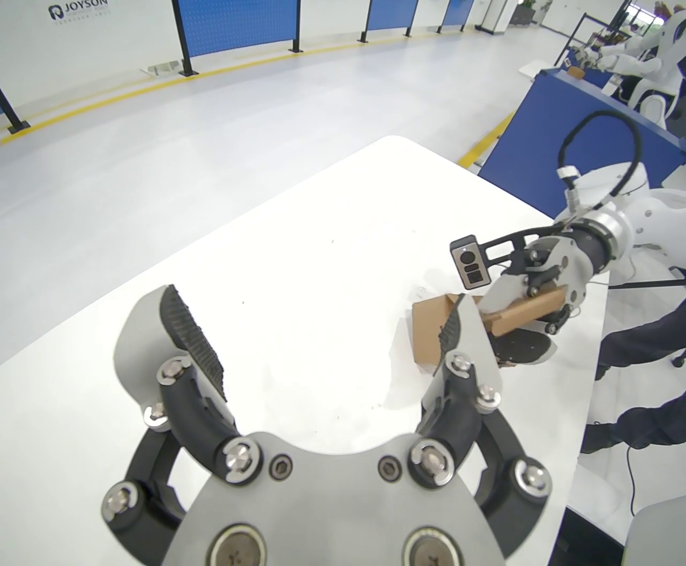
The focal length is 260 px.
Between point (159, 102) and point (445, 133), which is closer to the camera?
point (159, 102)

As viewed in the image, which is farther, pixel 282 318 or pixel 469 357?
pixel 282 318

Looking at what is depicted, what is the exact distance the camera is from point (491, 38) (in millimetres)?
4949

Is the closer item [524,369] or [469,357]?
[469,357]

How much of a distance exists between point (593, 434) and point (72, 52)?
11.737 ft

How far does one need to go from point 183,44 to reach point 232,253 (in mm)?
2800

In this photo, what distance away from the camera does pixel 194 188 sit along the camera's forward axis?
1.412 meters

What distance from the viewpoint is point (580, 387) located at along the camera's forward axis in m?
0.350

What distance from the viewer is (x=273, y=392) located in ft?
0.968

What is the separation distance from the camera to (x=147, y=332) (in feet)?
0.242

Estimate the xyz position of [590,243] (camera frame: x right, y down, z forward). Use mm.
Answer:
(260, -45, 243)

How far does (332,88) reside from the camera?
234.5 cm

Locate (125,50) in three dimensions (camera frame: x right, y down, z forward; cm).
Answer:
(-156.6, -180.1, 173.9)

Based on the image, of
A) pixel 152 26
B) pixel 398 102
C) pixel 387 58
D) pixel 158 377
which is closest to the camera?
pixel 158 377

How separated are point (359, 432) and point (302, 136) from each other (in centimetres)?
201.6

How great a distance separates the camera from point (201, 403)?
2.68 inches

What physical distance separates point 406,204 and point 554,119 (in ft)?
3.403

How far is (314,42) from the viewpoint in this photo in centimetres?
295.9

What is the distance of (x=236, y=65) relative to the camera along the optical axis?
2.400 m

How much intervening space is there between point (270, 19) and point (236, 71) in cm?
70.6

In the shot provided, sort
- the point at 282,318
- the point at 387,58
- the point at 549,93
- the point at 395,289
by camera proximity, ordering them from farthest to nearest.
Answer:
the point at 387,58
the point at 549,93
the point at 395,289
the point at 282,318

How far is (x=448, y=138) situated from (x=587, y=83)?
1.185 meters

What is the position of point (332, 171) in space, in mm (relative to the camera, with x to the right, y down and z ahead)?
(0, -249, 544)
